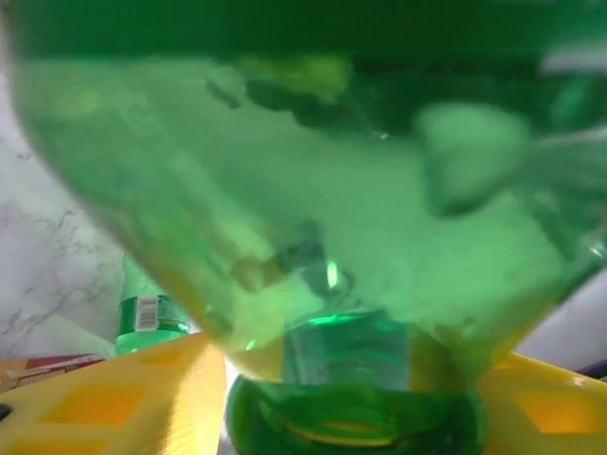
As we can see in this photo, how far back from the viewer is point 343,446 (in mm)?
75

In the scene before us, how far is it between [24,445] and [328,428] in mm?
40

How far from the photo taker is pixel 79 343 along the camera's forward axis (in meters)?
0.413

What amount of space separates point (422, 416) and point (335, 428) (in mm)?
13

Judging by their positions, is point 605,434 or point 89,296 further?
point 89,296

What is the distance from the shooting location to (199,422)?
3.35 inches

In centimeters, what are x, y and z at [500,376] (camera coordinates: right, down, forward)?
(3.0, 2.3, 7.4)

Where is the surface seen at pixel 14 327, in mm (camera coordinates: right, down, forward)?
(-223, 77, 383)

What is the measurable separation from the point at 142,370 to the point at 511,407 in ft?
0.181

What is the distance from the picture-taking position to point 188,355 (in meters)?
0.082

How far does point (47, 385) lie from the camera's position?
7.4cm

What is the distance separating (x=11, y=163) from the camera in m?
0.454

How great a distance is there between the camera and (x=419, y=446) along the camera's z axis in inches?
2.95

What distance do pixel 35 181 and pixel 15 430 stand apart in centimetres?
45.9

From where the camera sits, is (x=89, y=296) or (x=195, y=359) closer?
(x=195, y=359)

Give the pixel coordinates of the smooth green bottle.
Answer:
(350, 223)

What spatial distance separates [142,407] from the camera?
6.7cm

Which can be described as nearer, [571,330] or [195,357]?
[195,357]
